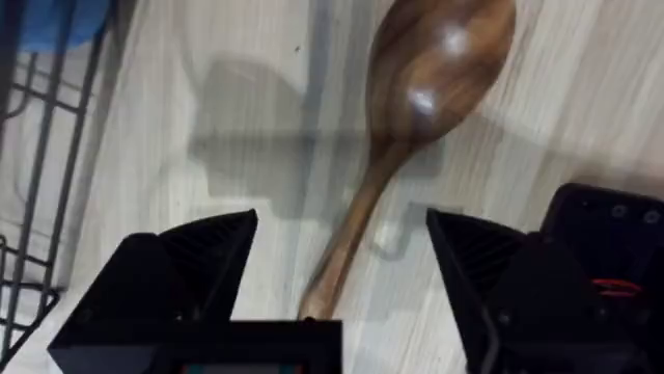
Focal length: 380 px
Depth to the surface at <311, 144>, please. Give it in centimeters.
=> 23.7cm
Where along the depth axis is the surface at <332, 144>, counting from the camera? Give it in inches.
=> 9.3in
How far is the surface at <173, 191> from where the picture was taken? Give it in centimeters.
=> 25.0cm
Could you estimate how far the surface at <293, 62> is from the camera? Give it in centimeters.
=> 22.1cm
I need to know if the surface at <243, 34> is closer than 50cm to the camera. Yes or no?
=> yes
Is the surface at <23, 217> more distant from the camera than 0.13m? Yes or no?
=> yes
